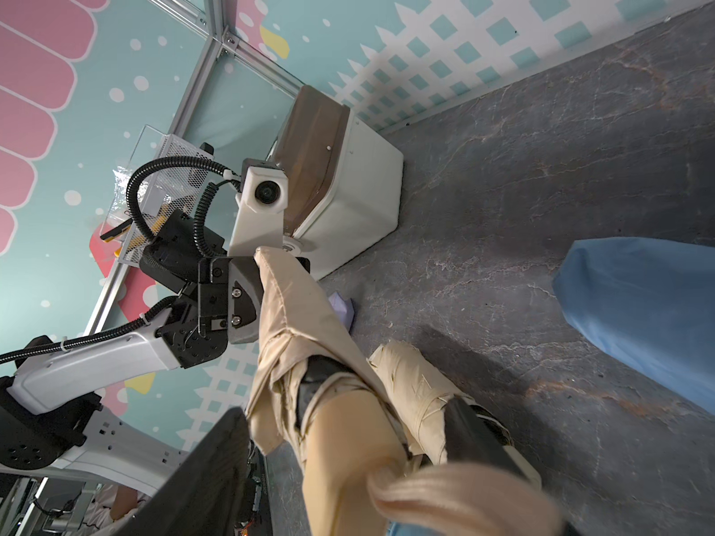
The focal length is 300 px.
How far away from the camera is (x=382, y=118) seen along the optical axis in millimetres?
736

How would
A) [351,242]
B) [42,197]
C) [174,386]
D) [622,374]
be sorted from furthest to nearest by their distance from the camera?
[174,386] → [42,197] → [351,242] → [622,374]

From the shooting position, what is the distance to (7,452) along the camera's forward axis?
320 millimetres

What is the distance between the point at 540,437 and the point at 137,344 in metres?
0.404

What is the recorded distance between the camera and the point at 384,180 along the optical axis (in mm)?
512

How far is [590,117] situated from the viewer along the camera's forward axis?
292 mm

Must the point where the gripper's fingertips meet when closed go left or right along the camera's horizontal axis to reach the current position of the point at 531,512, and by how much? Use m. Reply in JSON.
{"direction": "right", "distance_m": 0.038}

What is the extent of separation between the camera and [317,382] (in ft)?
0.369

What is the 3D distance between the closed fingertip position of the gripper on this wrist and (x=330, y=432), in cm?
0.5

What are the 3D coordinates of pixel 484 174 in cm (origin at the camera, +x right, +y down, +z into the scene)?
(15.8, -11.0, 38.3)

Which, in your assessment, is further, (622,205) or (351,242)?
(351,242)

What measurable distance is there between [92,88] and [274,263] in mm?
745

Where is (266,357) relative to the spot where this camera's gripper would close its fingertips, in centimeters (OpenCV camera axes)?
(-3.6, -1.1, 3.8)

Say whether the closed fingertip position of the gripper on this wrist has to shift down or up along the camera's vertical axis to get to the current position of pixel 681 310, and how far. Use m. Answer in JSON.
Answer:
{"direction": "up", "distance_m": 0.029}

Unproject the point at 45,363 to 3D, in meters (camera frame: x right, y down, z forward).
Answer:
(-0.358, 0.102, 0.323)

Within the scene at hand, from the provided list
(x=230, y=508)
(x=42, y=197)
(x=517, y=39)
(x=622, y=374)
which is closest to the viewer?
(x=230, y=508)

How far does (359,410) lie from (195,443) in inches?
37.39

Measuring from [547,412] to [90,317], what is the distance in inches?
34.82

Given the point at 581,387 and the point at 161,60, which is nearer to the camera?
the point at 581,387

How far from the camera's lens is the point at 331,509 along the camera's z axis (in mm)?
91

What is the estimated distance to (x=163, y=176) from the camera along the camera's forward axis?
55.5cm

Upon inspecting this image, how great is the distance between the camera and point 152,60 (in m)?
0.629

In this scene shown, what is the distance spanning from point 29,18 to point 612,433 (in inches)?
41.19

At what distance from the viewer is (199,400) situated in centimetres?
80.6

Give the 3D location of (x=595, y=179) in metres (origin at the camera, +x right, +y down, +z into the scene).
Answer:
(0.203, -0.071, 0.268)

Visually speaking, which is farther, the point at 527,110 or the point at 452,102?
the point at 452,102

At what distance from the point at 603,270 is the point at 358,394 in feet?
0.578
